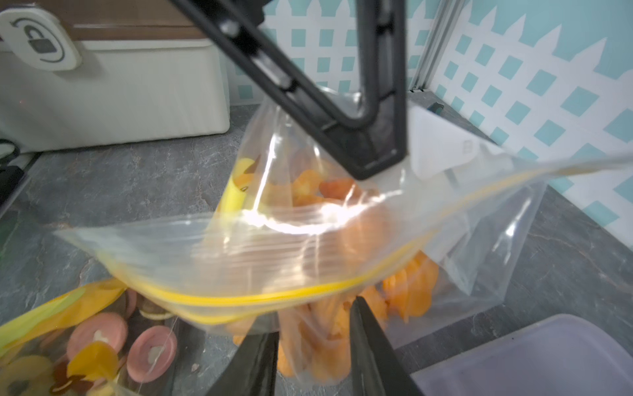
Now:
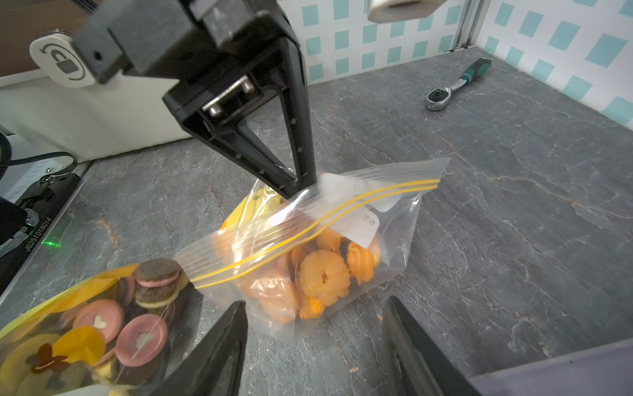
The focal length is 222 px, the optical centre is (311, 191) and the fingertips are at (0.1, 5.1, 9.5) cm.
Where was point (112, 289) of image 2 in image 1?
[117, 301]
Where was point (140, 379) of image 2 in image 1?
[150, 395]
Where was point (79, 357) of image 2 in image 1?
[98, 375]
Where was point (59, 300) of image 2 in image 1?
[58, 313]
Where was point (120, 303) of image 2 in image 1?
[123, 316]
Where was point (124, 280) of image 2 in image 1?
[128, 291]
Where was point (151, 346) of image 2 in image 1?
[163, 359]
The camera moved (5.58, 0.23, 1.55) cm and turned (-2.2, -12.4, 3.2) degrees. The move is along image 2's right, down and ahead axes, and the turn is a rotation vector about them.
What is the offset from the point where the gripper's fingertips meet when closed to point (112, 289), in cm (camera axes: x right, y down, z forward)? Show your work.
In image 1: (117, 301)
Lens distortion: small
Without the rotation = (117, 301) rotated by (2.2, 12.4, -3.2) degrees = (196, 284)
Parallax in x = 196 - 112 = 84 px
Pixels from centre = 196 - 311 = -115 px
Depth = (focal length * move right - pixels from centre * move ahead) / parallax = (222 * 5.58 - (-115) * 1.55) / 84 = (1238.76 - (-178.25)) / 84 = 1417.01 / 84 = 16.9 cm
Right of the camera: about -15.2 cm
Down from the camera: about 7.0 cm
Offset = (right, down, depth) - fingertips = (-15.2, 7.0, 16.9) - (0.1, 5.1, 9.5) = (-15.3, 1.9, 7.4) cm
Between the fingers? no
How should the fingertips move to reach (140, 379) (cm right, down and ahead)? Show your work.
In image 1: (150, 395)
Lens distortion: small
Without the rotation = (150, 395) rotated by (2.2, 12.4, -3.2) degrees = (227, 365)
Parallax in x = 227 - 140 = 87 px
Pixels from centre = 227 - 311 = -84 px
Depth = (focal length * move right - pixels from centre * move ahead) / parallax = (222 * 5.58 - (-84) * 1.55) / 87 = (1238.76 - (-130.2)) / 87 = 1368.96 / 87 = 15.7 cm
Right of the camera: about -12.1 cm
Down from the camera: about 12.4 cm
Offset = (right, down, depth) - fingertips = (-12.1, 12.4, 15.7) - (0.1, 5.1, 9.5) = (-12.2, 7.3, 6.2) cm
Between the fingers? no
